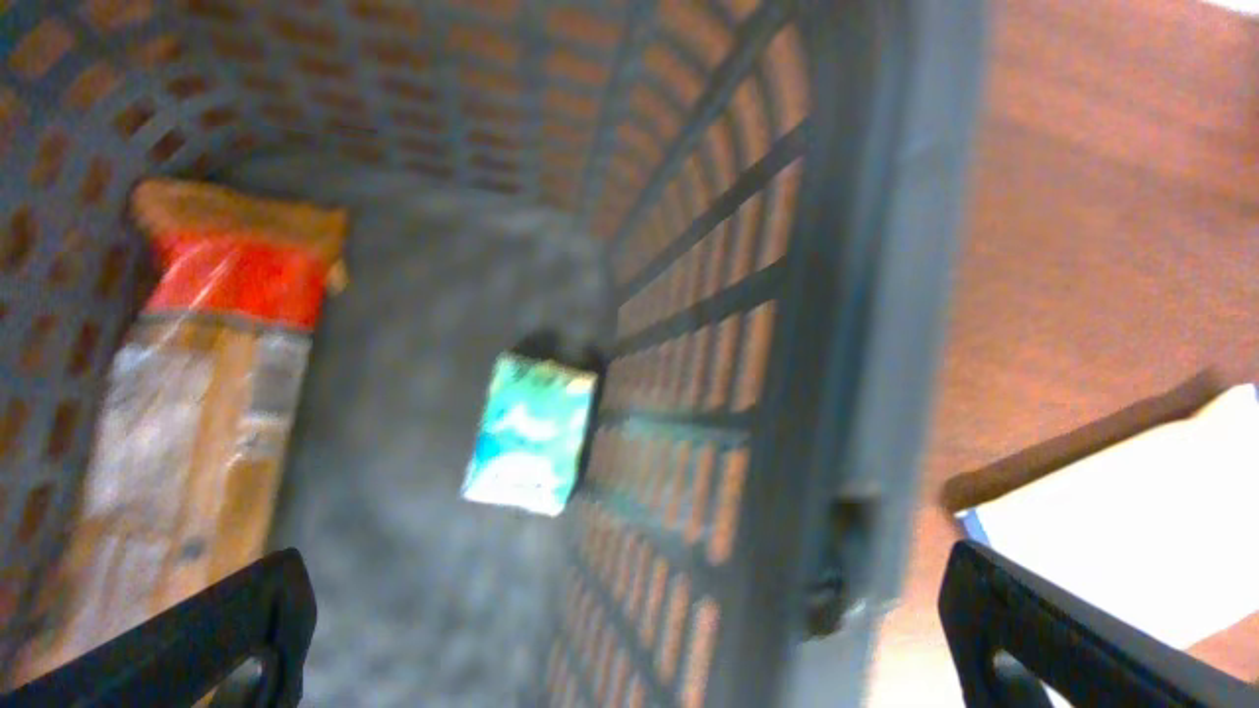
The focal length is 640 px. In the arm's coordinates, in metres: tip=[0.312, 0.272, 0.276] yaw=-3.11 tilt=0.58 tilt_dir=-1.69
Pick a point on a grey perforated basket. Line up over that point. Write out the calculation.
Grey perforated basket: at (164, 81)
Where the gripper would land: (581, 474)
Error right in the image ≈ -0.184 m
Error up in the image ≈ 0.167 m
Image right, in the arm's axes = (cos(yaw), sin(yaw)) = (cos(-3.11), sin(-3.11)) = (-1.000, -0.032)
Image up, in the arm's axes = (-sin(yaw), cos(yaw)) = (0.032, -1.000)
Move = error right · image right + error up · image up = -0.184 · (-1.000, -0.032) + 0.167 · (0.032, -1.000) = (0.189, -0.161) m
Goal = tip + move = (0.312, 0.272) + (0.189, -0.161) = (0.501, 0.111) m
Length of the move = √(0.189² + (-0.161)²) = 0.248 m
Already lined up (within 0.02 m)? 0.248 ≥ 0.02, so no
